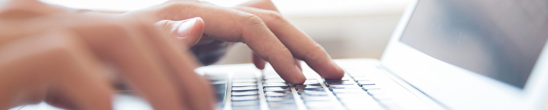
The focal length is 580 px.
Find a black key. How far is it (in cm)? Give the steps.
Pixel: (343, 87)
Endpoints: (329, 87), (359, 86)
Apparent span = sqrt((359 - 329)**2 + (87 - 86)**2) = 30 px
True span ~ 1.4 cm
Distance from the camera = focal length * true span / apparent span = 580 * 1.4 / 30 = 27.1 cm
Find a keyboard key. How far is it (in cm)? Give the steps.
Pixel: (354, 96)
Endpoints: (336, 96), (374, 99)
Apparent span = sqrt((374 - 336)**2 + (99 - 96)**2) = 38 px
True span ~ 1.7 cm
Distance from the camera = focal length * true span / apparent span = 580 * 1.7 / 38 = 25.9 cm
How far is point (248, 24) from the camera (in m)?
0.323
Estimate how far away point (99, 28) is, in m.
0.212
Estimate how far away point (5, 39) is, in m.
0.200
